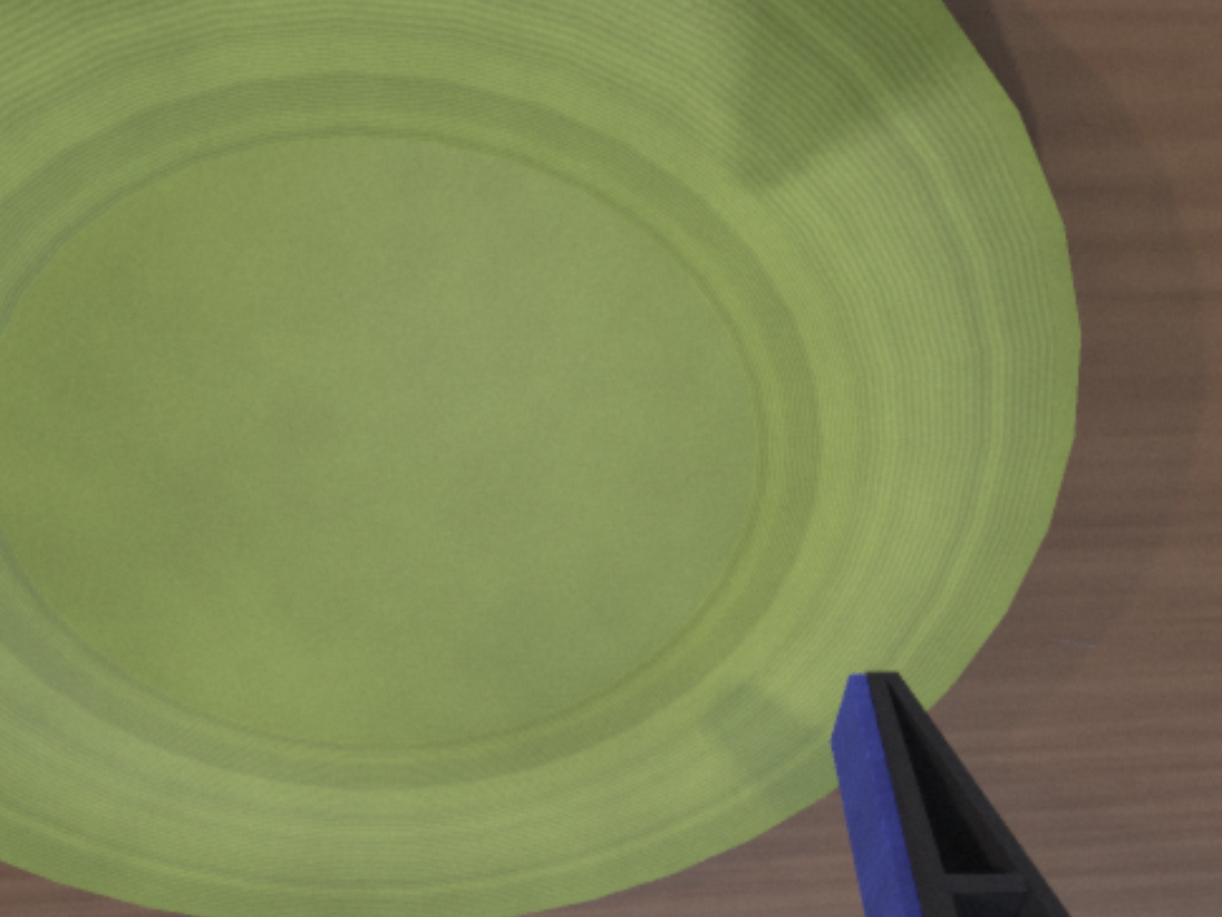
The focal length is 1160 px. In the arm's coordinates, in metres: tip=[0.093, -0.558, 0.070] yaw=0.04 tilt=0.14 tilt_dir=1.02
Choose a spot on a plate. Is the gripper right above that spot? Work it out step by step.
Plate: pixel (379, 384)
Where the gripper would land: (371, 358)
Offset right in the image ≈ 0.001 m
Offset up in the image ≈ -0.005 m
Image right, in the arm's axes = (cos(yaw), sin(yaw)) = (cos(0.04), sin(0.04)) = (0.999, 0.040)
Image up, in the arm's axes = (-sin(yaw), cos(yaw)) = (-0.040, 0.999)
Move = offset right × image right + offset up × image up = 0.001 × (0.999, 0.040) + (-0.005) × (-0.040, 0.999) = (0.001, -0.005) m
Target = tip + move = (0.093, -0.558) + (0.001, -0.005) = (0.094, -0.563) m
Distance to move = √(0.001² + (-0.005)²) = 0.005 m
Lined up (within 0.02 m)? 0.005 < 0.02, so yes
